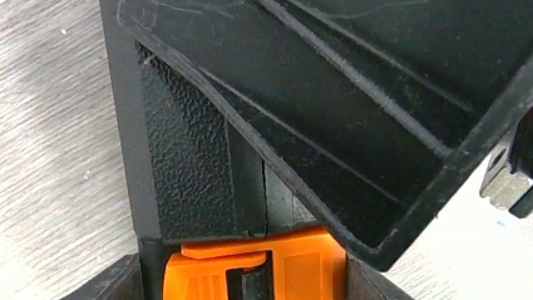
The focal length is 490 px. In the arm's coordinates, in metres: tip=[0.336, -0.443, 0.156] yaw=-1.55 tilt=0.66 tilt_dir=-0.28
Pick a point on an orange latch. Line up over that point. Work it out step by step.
Orange latch: at (307, 259)
Where the gripper would land: (241, 267)
Offset right in the picture ≈ 0.014 m
Offset up in the picture ≈ 0.009 m
Picture right, in the arm's axes = (cos(yaw), sin(yaw)) = (cos(-1.55), sin(-1.55)) = (0.021, -1.000)
Picture up, in the arm's axes = (-sin(yaw), cos(yaw)) = (1.000, 0.021)
Move = offset right · picture right + offset up · picture up = 0.014 · (0.021, -1.000) + 0.009 · (1.000, 0.021) = (0.009, -0.014) m
Target = tip + move = (0.336, -0.443) + (0.009, -0.014) = (0.345, -0.457) m
Distance to move = √(0.009² + (-0.014)²) = 0.017 m
Lined up before the move (within 0.02 m)? 0.017 < 0.02, so yes
